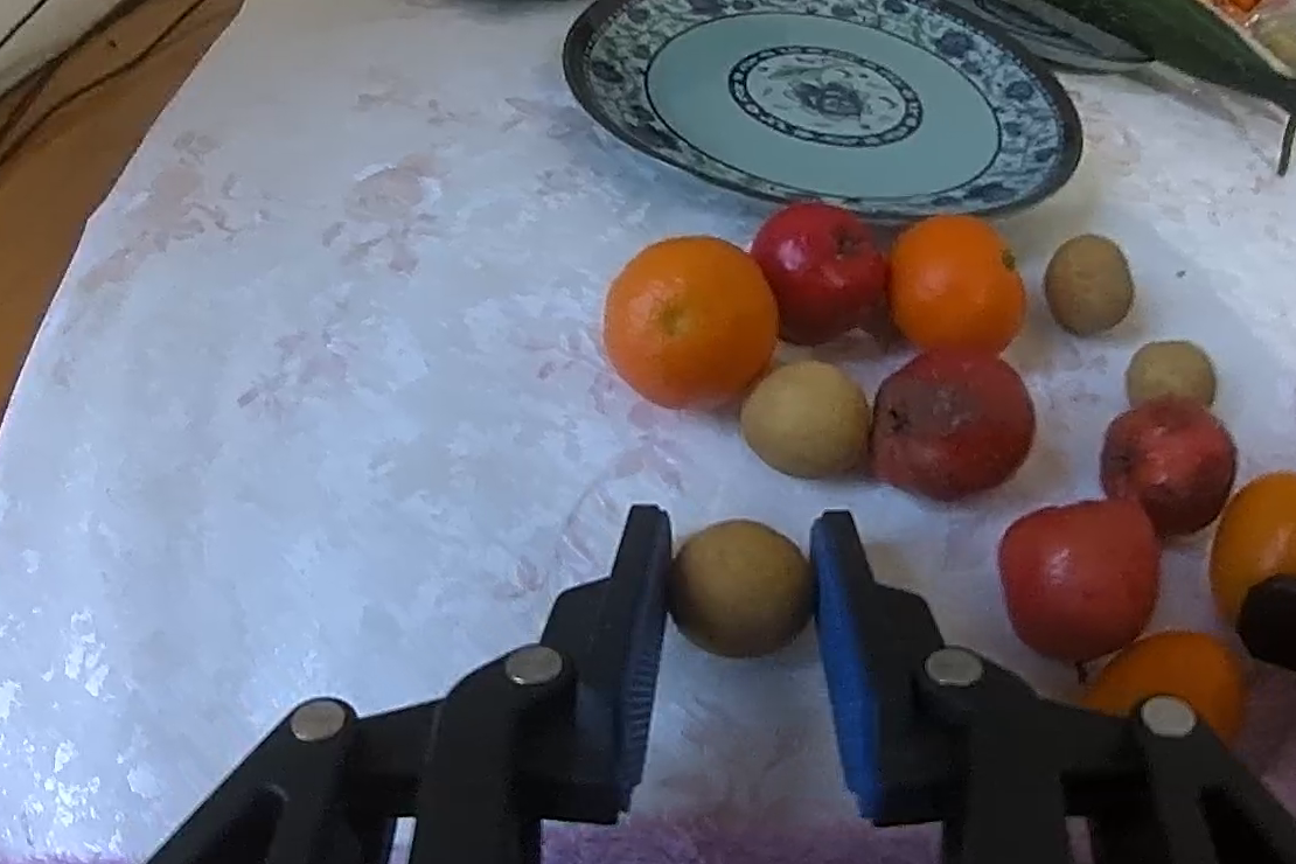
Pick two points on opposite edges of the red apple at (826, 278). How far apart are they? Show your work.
Physical span ≈ 3.0 cm
Edge pixels: (798, 203), (846, 331)
Apparent span = √((846 - 798)² + (331 - 203)²) = 137 px
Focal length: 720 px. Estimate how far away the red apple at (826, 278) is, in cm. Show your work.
Distance from the camera = focal length · physical span / apparent span = 720 · 3.0 / 137 = 15.8 cm
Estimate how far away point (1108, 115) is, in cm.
26.4
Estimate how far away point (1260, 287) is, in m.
0.20
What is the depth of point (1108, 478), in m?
0.13
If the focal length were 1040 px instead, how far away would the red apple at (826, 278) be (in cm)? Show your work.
Distance from the camera = focal length · physical span / apparent span = 1040 · 3.0 / 137 = 22.8 cm
